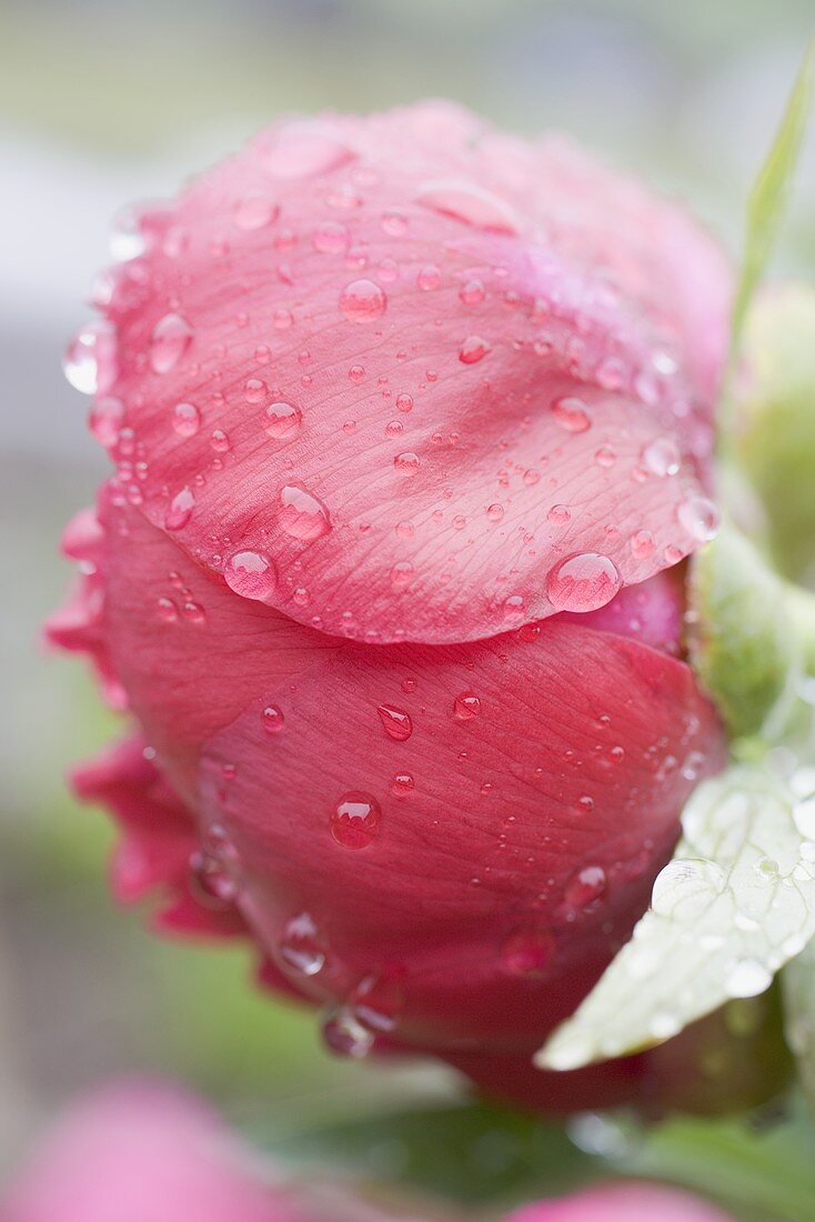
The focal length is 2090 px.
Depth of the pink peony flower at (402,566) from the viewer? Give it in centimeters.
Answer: 12.6 cm
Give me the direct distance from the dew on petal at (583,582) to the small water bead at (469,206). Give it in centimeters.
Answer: 2.7 cm
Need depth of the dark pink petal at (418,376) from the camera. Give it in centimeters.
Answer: 12.9 cm
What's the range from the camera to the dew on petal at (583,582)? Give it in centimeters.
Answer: 12.7 cm
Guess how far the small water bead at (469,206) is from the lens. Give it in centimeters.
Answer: 13.5 cm
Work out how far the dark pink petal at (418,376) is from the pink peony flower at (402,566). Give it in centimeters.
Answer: 1.2 cm
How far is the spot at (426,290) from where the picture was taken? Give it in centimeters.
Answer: 13.0 cm
